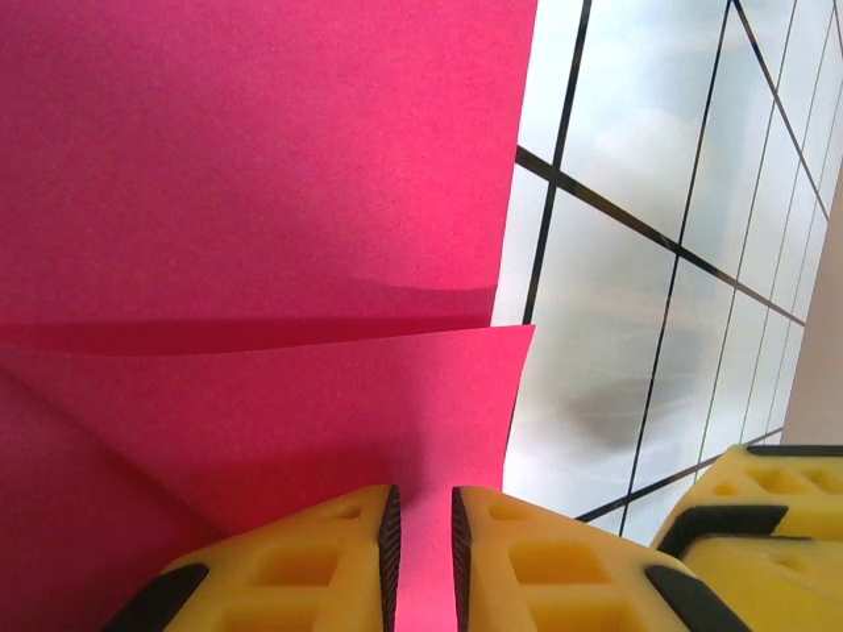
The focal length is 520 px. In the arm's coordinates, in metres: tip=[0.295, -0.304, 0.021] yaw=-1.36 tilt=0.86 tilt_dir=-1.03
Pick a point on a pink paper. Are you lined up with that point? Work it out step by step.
Pink paper: pixel (256, 435)
Going straight down, the gripper lands at: (402, 496)
Error right in the image ≈ -0.028 m
Error up in the image ≈ 0.021 m
Image right, in the arm's axes = (cos(yaw), sin(yaw)) = (cos(-1.36), sin(-1.36)) = (0.209, -0.978)
Image up, in the arm's axes = (-sin(yaw), cos(yaw)) = (0.978, 0.209)
Move = error right · image right + error up · image up = -0.028 · (0.209, -0.978) + 0.021 · (0.978, 0.209) = (0.015, 0.032) m
Goal = tip + move = (0.295, -0.304) + (0.015, 0.032) = (0.310, -0.272) m
Distance to move = √(0.015² + 0.032²) = 0.035 m
Lined up (within 0.02 m)? 0.035 ≥ 0.02, so no
